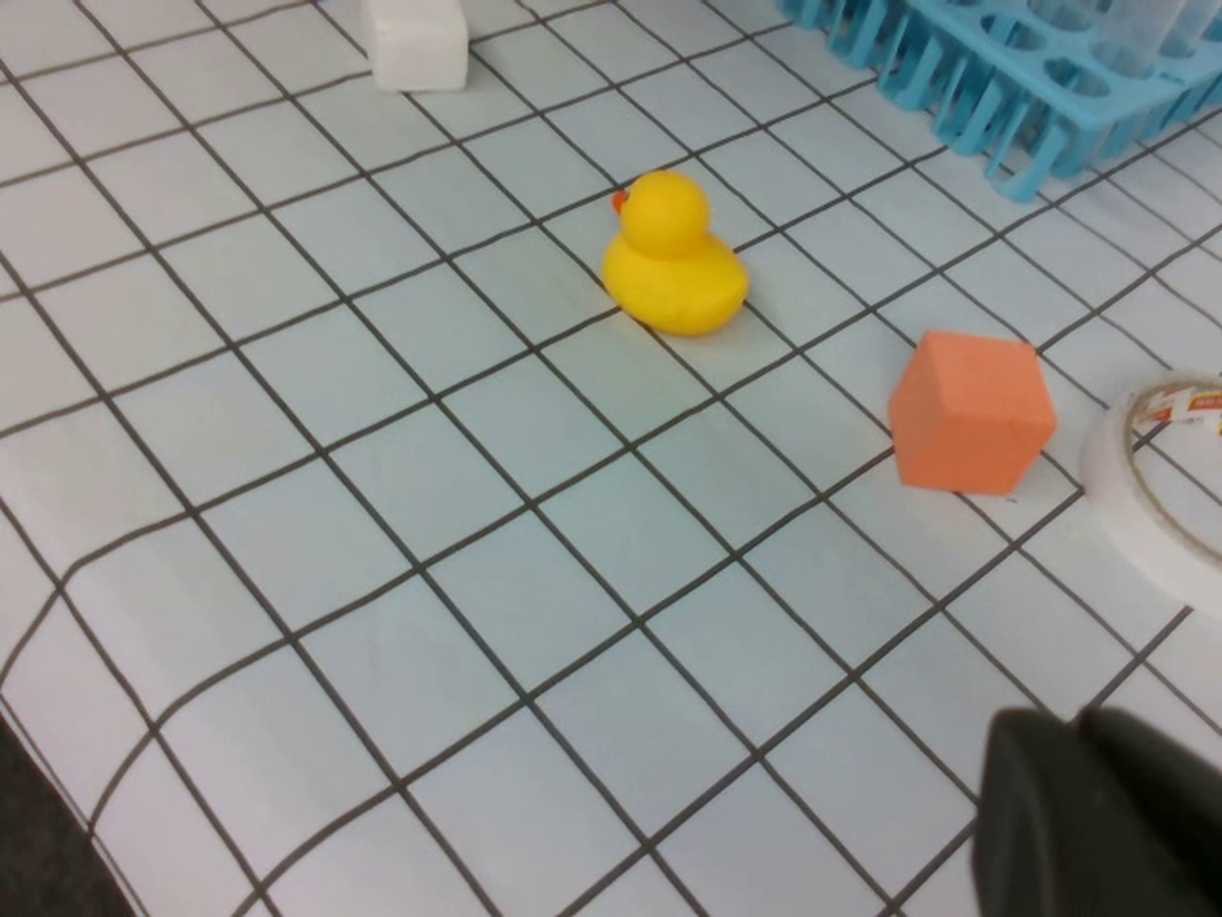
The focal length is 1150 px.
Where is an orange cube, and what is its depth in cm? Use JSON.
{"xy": [974, 419], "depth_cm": 35.4}
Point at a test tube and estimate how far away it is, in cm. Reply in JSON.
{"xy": [1117, 39], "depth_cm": 46.1}
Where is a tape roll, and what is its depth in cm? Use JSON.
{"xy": [1177, 562], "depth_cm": 37.0}
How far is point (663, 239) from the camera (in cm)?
38.0
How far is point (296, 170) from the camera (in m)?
0.415
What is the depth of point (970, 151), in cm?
50.3
